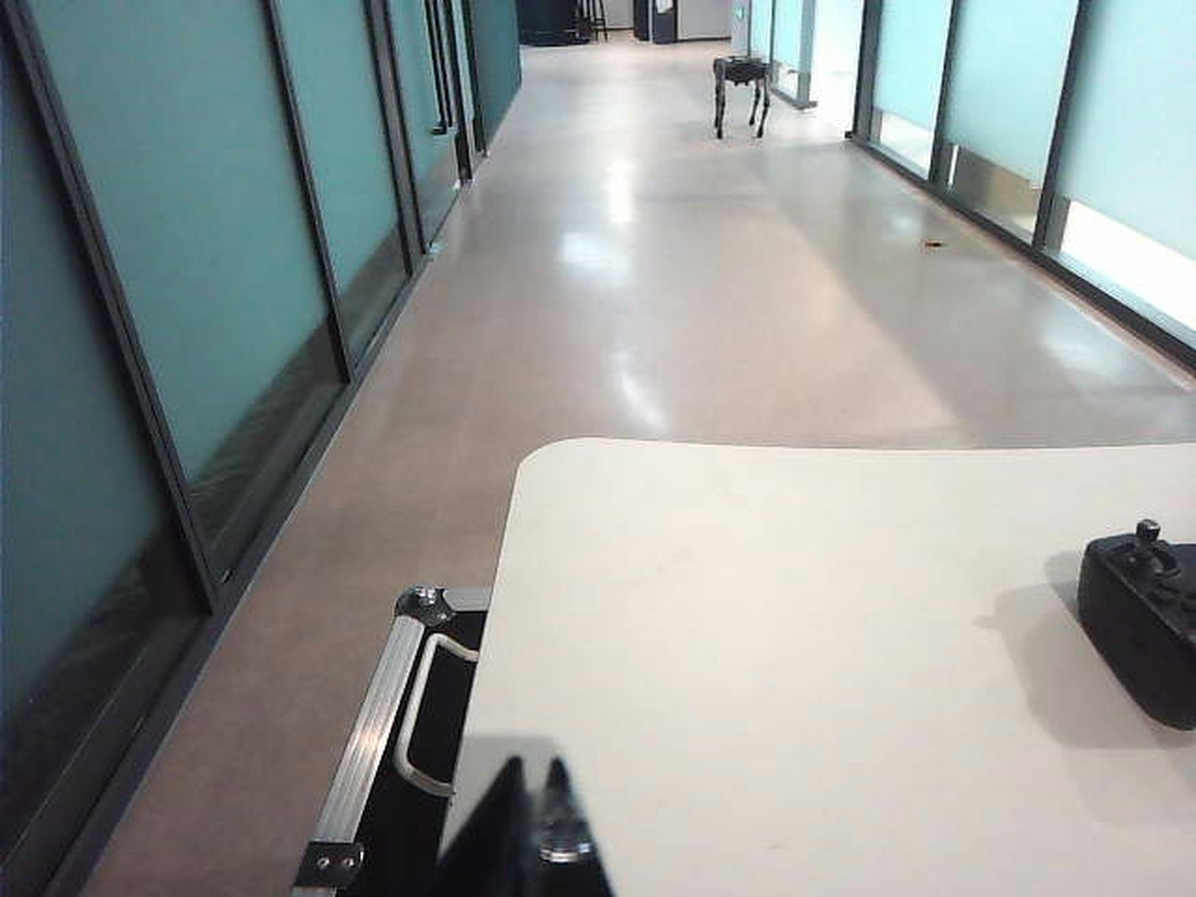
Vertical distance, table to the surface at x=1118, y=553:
1.5in
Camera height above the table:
11.3in
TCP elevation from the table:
8.3in
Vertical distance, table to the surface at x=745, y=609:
0.0in
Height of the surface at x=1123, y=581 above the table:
1.5in
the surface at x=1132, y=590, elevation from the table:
1.5in
